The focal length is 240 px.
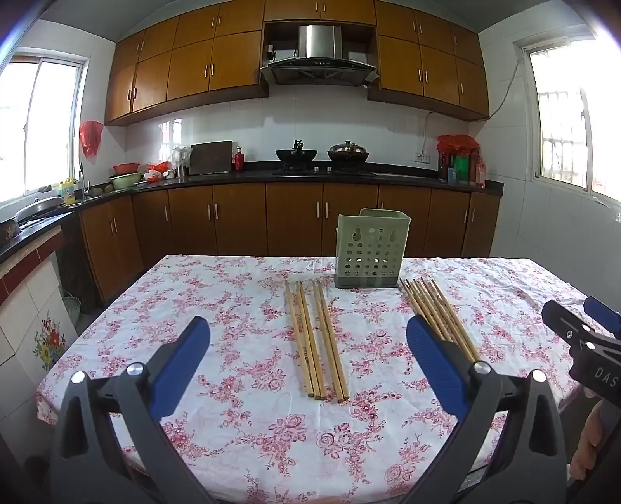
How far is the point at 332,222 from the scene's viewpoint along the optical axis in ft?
5.16

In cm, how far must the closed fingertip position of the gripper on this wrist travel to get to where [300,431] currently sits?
14.4

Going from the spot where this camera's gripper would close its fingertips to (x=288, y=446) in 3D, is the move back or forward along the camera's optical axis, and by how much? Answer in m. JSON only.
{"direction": "forward", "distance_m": 0.034}

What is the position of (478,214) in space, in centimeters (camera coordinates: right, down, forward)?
(135.1, -31.1, 153.5)

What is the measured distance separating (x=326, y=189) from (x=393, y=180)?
45.7 centimetres

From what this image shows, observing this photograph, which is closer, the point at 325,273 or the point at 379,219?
the point at 379,219

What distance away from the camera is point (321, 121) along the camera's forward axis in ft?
5.95

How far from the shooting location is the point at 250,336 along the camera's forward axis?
12.26 inches

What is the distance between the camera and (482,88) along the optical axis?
51.41 inches

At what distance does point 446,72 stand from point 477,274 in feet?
6.19

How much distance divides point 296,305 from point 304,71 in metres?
1.75

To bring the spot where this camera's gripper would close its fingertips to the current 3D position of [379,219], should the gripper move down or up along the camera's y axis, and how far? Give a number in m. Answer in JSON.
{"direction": "up", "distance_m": 0.092}

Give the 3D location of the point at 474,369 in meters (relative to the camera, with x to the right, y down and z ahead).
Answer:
(0.059, 0.041, 0.062)

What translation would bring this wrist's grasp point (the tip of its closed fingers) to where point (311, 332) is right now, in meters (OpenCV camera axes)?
(0.004, 0.076, 0.191)

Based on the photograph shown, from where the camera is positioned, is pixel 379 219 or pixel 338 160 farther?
pixel 338 160

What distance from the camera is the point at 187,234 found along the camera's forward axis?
5.189 ft

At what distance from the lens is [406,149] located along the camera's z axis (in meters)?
1.89

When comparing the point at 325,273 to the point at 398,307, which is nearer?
the point at 398,307

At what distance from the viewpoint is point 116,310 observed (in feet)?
1.05

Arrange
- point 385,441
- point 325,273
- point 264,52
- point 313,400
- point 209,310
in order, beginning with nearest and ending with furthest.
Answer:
point 385,441
point 313,400
point 209,310
point 325,273
point 264,52

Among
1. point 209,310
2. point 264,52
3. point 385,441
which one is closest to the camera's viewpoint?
point 385,441

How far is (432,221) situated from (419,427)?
1656 millimetres

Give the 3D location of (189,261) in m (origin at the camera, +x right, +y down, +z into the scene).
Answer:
(-0.295, 0.019, 0.538)

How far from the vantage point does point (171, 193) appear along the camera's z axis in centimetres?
146.9

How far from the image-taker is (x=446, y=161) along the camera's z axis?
1.78 metres

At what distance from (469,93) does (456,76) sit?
18.2 cm

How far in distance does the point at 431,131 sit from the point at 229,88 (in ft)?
5.88
